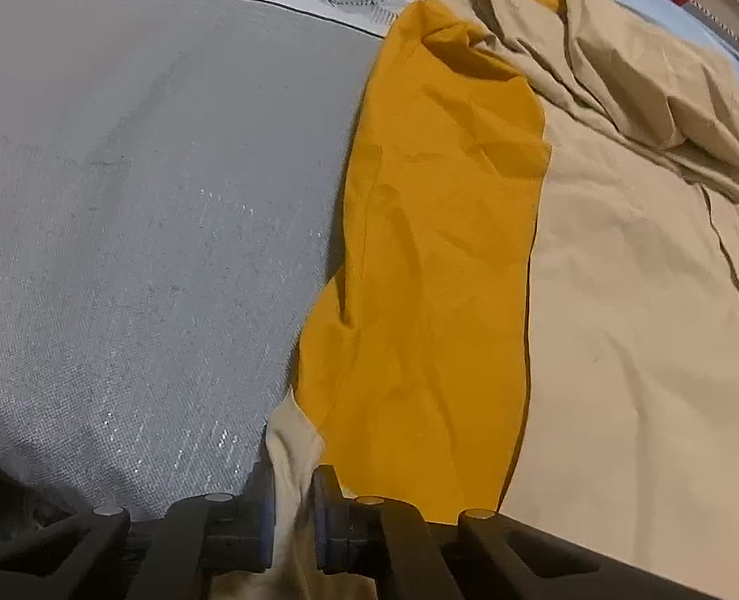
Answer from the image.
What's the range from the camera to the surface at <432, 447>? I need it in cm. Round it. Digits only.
18
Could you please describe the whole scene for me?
A dark gripper at the bottom of the view is pinching some cloth. The cloth has a mustard-yellow strip beside a wide beige area, with crumpled folds towards the top right. To the left is a smooth grey surface with a slight sheen.
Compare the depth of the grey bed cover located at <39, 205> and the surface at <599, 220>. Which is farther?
surface at <599, 220>
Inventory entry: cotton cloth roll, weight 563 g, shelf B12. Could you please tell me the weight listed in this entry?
563 g
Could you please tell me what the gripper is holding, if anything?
A bit of beige fabric.
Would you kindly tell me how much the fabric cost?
I'm sorry, but the photo doesn't show what the fabric cost.
